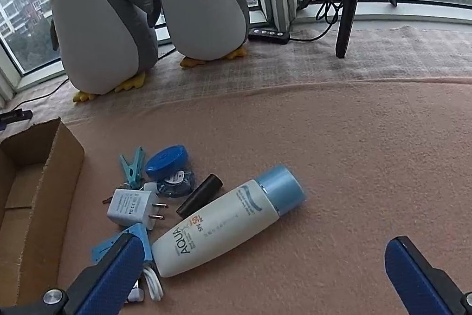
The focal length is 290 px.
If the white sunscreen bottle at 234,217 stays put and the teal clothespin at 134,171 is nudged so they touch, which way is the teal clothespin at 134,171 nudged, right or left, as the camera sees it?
Right
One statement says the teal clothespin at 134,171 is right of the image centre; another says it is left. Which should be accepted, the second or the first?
The second
